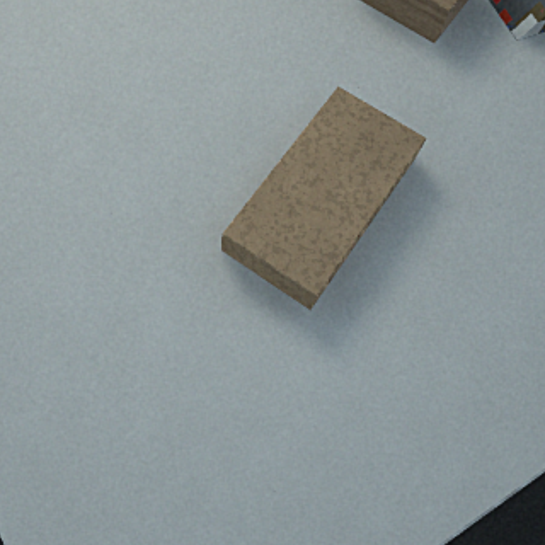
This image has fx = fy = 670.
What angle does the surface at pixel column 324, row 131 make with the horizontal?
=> 0 degrees
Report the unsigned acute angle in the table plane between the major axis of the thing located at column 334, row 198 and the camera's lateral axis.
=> 56 degrees
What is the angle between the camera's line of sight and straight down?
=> 21 degrees
